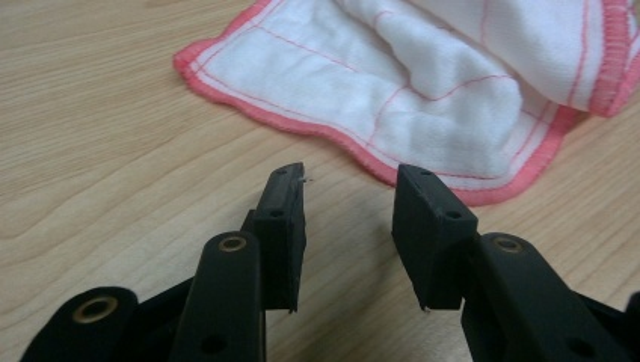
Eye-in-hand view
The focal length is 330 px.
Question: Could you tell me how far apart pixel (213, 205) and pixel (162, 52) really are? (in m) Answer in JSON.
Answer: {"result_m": 0.089}

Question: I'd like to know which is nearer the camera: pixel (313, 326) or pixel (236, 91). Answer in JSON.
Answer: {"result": "pixel (313, 326)"}

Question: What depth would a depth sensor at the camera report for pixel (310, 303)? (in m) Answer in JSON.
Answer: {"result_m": 0.100}

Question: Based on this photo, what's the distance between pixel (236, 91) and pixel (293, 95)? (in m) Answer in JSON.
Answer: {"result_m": 0.025}

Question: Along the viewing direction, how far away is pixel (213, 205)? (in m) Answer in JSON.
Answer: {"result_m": 0.116}

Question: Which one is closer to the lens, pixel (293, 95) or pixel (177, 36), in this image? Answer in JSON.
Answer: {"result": "pixel (293, 95)"}

